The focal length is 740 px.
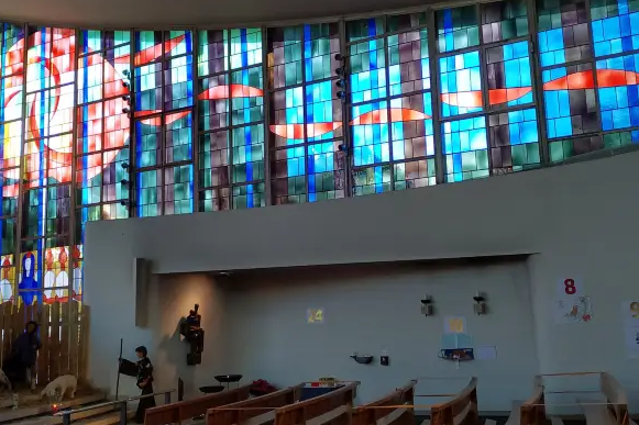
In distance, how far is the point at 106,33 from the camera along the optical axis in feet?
50.7

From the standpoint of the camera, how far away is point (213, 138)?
1385 cm

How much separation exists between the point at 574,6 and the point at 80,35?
10.1m

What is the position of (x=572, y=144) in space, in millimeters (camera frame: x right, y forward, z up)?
(3803, 10995, 1024)

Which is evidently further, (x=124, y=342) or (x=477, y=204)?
(x=124, y=342)

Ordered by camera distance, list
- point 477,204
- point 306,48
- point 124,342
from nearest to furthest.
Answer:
point 477,204
point 124,342
point 306,48

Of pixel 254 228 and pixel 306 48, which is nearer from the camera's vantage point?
pixel 254 228

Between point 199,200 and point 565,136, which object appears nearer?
point 565,136

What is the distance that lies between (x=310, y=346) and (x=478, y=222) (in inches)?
135

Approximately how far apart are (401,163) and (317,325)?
119 inches

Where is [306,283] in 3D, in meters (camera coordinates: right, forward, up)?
(-0.20, 11.52, -1.10)

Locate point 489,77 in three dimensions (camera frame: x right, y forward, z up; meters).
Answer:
(2.75, 11.78, 2.18)

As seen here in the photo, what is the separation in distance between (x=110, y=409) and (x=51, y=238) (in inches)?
223

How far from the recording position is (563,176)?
29.4ft

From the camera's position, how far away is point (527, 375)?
9853mm

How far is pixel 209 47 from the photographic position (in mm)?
14235

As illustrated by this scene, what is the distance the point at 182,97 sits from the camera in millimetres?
14298

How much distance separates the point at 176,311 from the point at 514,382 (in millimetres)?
5110

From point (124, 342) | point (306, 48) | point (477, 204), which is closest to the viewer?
point (477, 204)

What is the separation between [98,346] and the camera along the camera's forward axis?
11602mm

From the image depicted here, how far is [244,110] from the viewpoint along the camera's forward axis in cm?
1364

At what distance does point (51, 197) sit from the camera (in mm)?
15508

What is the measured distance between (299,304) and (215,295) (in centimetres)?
151
